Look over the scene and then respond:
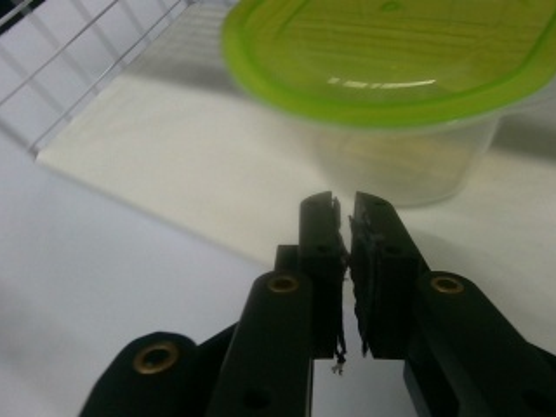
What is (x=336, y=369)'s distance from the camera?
0.125 m

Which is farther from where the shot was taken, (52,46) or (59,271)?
(52,46)

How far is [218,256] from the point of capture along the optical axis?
17.0 centimetres

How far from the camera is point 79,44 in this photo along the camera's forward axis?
31.8cm

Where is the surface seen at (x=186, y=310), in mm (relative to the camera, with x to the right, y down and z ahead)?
(-37, 42, 160)

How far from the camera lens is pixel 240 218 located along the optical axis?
162 mm

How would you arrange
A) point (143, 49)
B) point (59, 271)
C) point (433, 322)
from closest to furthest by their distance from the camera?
point (433, 322)
point (59, 271)
point (143, 49)

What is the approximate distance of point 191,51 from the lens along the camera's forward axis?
9.55 inches

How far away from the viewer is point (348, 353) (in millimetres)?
131

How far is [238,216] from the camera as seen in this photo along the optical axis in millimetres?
162

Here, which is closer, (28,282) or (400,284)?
(400,284)

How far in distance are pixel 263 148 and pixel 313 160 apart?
0.027 metres

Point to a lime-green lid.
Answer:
(407,59)

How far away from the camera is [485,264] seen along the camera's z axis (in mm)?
121

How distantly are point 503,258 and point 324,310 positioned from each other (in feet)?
0.261

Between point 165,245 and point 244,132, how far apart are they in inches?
2.60

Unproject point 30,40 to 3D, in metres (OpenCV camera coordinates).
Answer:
(-0.218, -0.148, 0.348)

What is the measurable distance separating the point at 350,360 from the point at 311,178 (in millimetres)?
74
